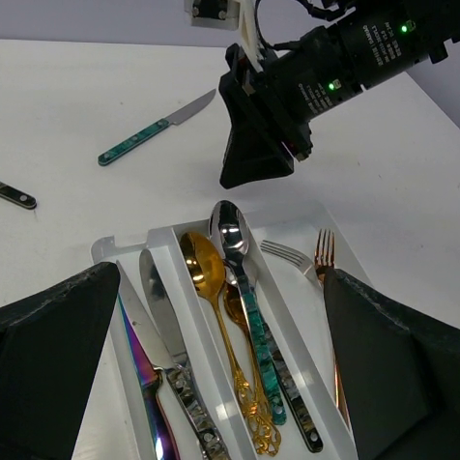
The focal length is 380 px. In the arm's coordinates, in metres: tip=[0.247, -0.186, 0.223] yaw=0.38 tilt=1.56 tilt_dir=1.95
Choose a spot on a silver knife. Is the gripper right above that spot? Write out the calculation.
Silver knife: pixel (191, 108)
Spot straight below the gripper: (156, 405)
Offset right in the image ≈ -0.003 m
Offset up in the image ≈ 0.393 m
Image right, in the arm's axes = (cos(yaw), sin(yaw)) = (cos(0.38), sin(0.38)) = (0.929, 0.371)
Image up, in the arm's axes = (-sin(yaw), cos(yaw)) = (-0.371, 0.929)
Move = offset right · image right + offset up · image up = -0.003 · (0.929, 0.371) + 0.393 · (-0.371, 0.929) = (-0.149, 0.364) m
Goal = tip + move = (0.247, -0.186) + (-0.149, 0.364) = (0.098, 0.178) m
Length of the move = √((-0.149)² + 0.364²) = 0.393 m
Lined up (within 0.02 m)? 0.393 ≥ 0.02, so no
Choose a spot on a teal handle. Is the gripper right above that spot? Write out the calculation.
Teal handle: pixel (161, 125)
Spot straight below the gripper: (156, 405)
Offset right in the image ≈ -0.039 m
Offset up in the image ≈ 0.339 m
Image right, in the arm's axes = (cos(yaw), sin(yaw)) = (cos(0.38), sin(0.38)) = (0.929, 0.371)
Image up, in the arm's axes = (-sin(yaw), cos(yaw)) = (-0.371, 0.929)
Move = offset right · image right + offset up · image up = -0.039 · (0.929, 0.371) + 0.339 · (-0.371, 0.929) = (-0.162, 0.300) m
Goal = tip + move = (0.247, -0.186) + (-0.162, 0.300) = (0.085, 0.114) m
Length of the move = √((-0.162)² + 0.300²) = 0.341 m
Lined up (within 0.02 m)? 0.341 ≥ 0.02, so no
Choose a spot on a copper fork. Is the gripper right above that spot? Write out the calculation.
Copper fork: pixel (325, 247)
Spot straight below the gripper: (156, 405)
Offset right in the image ≈ 0.157 m
Offset up in the image ≈ 0.168 m
Image right, in the arm's axes = (cos(yaw), sin(yaw)) = (cos(0.38), sin(0.38)) = (0.929, 0.371)
Image up, in the arm's axes = (-sin(yaw), cos(yaw)) = (-0.371, 0.929)
Move = offset right · image right + offset up · image up = 0.157 · (0.929, 0.371) + 0.168 · (-0.371, 0.929) = (0.084, 0.214) m
Goal = tip + move = (0.247, -0.186) + (0.084, 0.214) = (0.331, 0.028) m
Length of the move = √(0.084² + 0.214²) = 0.230 m
Lined up (within 0.02 m)? 0.230 ≥ 0.02, so no
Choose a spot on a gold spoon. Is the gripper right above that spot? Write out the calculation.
Gold spoon: pixel (202, 258)
Spot straight below the gripper: (156, 405)
Offset right in the image ≈ 0.024 m
Offset up in the image ≈ 0.128 m
Image right, in the arm's axes = (cos(yaw), sin(yaw)) = (cos(0.38), sin(0.38)) = (0.929, 0.371)
Image up, in the arm's axes = (-sin(yaw), cos(yaw)) = (-0.371, 0.929)
Move = offset right · image right + offset up · image up = 0.024 · (0.929, 0.371) + 0.128 · (-0.371, 0.929) = (-0.025, 0.128) m
Goal = tip + move = (0.247, -0.186) + (-0.025, 0.128) = (0.222, -0.058) m
Length of the move = √((-0.025)² + 0.128²) = 0.130 m
Lined up (within 0.02 m)? 0.130 ≥ 0.02, so no
